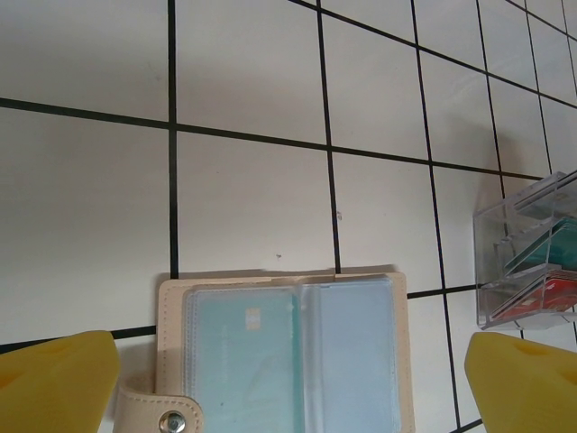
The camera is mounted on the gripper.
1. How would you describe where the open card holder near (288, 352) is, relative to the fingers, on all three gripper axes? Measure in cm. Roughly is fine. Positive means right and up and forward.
[0, -8, 7]
